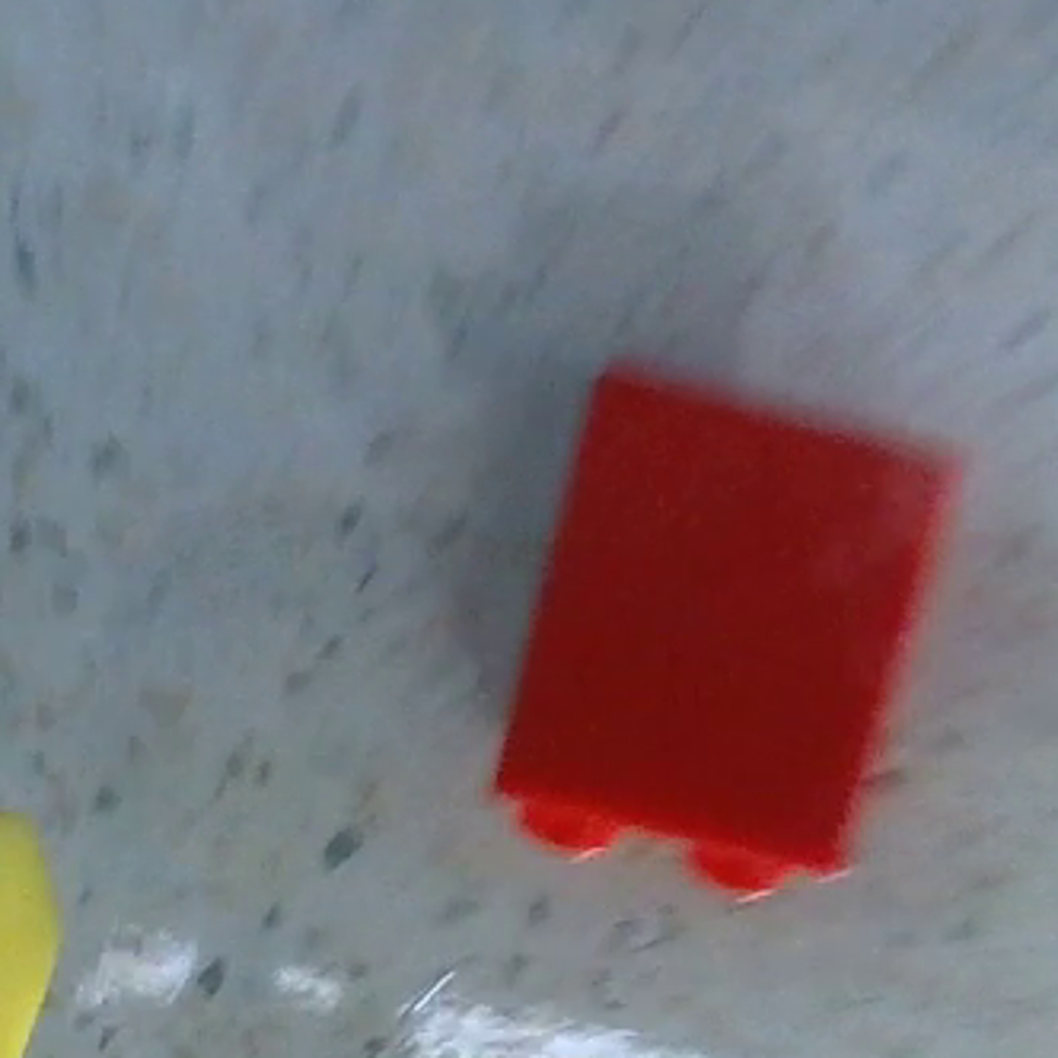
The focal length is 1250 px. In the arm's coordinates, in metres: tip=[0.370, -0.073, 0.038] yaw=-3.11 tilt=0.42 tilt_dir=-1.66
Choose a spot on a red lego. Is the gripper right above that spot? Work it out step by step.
Red lego: at (744, 559)
Where the gripper would land: (615, 823)
Error right in the picture ≈ 0.011 m
Error up in the picture ≈ 0.023 m
Picture right, in the arm's axes = (cos(yaw), sin(yaw)) = (cos(-3.11), sin(-3.11)) = (-1.000, -0.032)
Picture up, in the arm's axes = (-sin(yaw), cos(yaw)) = (0.032, -1.000)
Move = error right × picture right + error up × picture up = 0.011 × (-1.000, -0.032) + 0.023 × (0.032, -1.000) = (-0.010, -0.023) m
Target = tip + move = (0.370, -0.073) + (-0.010, -0.023) = (0.360, -0.096) m
Length of the move = √((-0.010)² + (-0.023)²) = 0.025 m
Lined up (within 0.02 m)? 0.025 ≥ 0.02, so no
